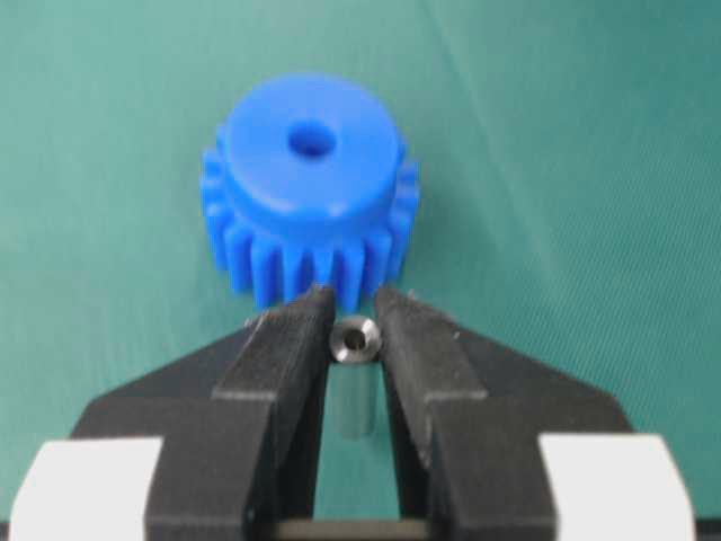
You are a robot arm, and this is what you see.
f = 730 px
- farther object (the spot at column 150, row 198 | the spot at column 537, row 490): spot at column 150, row 198
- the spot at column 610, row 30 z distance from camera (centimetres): 30
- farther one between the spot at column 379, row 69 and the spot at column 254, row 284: spot at column 379, row 69
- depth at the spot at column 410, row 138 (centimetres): 26
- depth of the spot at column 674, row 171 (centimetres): 27
